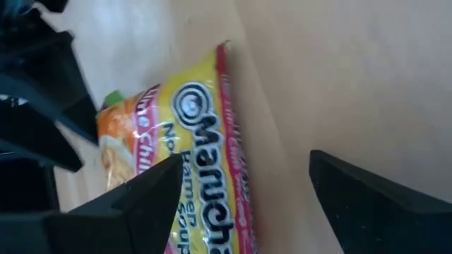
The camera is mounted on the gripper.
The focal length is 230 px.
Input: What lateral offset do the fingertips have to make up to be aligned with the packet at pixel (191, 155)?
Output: Best guess: 0.027 m to the left.
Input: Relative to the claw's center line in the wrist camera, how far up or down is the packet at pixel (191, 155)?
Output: Just 0.002 m up.
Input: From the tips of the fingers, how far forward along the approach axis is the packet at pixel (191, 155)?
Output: About 0.006 m along the axis.
